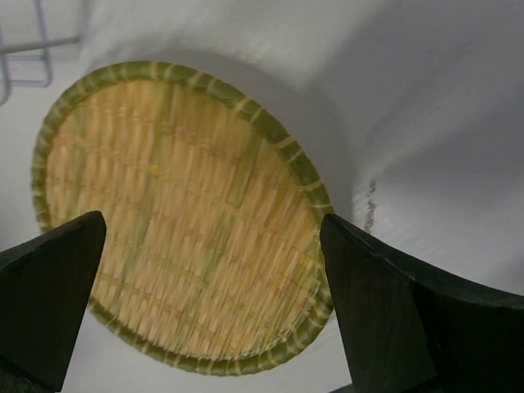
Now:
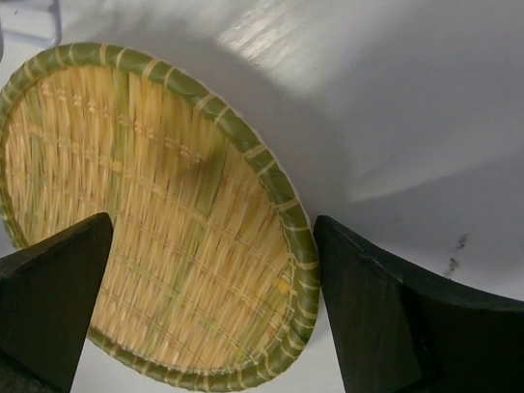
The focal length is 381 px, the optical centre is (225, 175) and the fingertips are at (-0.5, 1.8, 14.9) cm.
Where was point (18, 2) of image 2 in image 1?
[18, 56]
